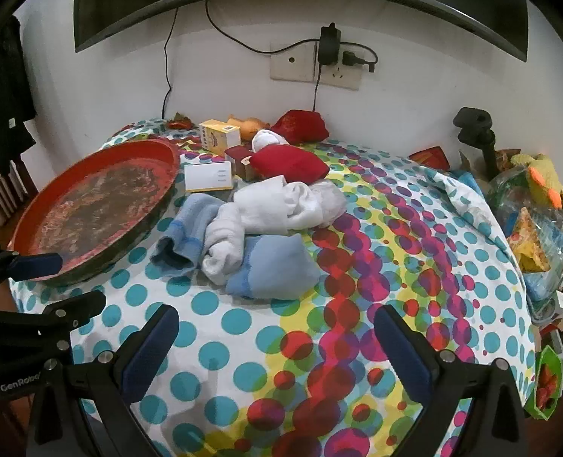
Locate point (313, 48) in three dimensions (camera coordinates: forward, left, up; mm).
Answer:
(318, -58, 320)

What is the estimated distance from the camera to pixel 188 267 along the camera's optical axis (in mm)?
187

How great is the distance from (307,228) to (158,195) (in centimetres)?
17.3

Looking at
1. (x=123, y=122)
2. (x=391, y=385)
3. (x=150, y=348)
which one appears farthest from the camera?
(x=123, y=122)

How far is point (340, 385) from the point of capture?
5.44 inches

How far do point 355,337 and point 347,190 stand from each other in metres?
0.205

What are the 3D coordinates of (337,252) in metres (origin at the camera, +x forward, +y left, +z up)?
(0.232, -0.058, -0.024)

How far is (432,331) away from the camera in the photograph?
164mm

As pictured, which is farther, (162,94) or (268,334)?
(162,94)

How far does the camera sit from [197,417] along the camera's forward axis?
11.5 cm

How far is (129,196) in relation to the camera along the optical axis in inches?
11.51

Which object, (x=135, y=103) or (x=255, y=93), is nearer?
(x=255, y=93)

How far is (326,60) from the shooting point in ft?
0.971

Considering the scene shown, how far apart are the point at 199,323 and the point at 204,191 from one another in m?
0.131

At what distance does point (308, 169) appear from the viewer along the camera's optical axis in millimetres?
254

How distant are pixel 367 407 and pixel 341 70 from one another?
18.35 inches

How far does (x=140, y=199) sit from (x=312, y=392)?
0.315 meters

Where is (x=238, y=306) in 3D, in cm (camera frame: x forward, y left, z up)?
(18.5, 3.6, -6.6)

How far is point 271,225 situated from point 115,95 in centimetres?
65.1

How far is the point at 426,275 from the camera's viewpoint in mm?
209

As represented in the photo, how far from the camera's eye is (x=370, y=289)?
20.1cm

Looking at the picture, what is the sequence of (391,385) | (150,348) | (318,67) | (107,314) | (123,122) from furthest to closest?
(123,122) > (318,67) > (107,314) > (391,385) > (150,348)

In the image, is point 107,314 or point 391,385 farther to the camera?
point 107,314
